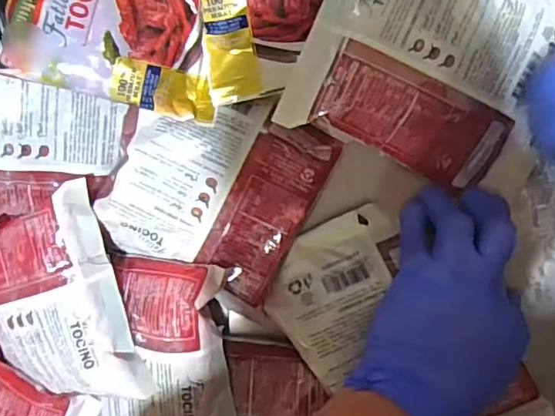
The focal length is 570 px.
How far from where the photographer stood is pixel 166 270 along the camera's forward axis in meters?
0.37

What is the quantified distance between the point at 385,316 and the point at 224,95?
0.571 feet

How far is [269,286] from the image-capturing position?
394mm

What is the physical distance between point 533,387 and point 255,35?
11.40 inches

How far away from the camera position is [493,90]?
350 millimetres

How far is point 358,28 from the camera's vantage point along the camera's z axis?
331 millimetres

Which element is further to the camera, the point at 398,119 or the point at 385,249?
the point at 385,249

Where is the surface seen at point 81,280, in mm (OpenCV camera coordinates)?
(-123, 45, 355)

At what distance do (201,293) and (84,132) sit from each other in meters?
0.13

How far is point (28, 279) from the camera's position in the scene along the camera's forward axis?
36.2cm

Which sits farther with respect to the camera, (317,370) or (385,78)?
(317,370)

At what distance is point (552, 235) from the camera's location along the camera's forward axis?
382mm

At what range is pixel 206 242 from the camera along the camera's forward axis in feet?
1.21

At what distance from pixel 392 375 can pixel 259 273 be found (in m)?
0.10

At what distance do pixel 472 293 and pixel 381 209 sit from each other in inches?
3.31

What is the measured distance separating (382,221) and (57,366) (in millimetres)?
233

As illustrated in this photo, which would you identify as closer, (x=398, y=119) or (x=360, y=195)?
(x=398, y=119)

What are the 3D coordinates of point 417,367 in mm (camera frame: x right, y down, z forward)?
(78, 89, 326)

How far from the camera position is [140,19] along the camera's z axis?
34.4 centimetres

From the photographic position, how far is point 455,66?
34.0 centimetres

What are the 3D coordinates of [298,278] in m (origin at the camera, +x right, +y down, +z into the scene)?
(0.014, 0.047, 0.385)
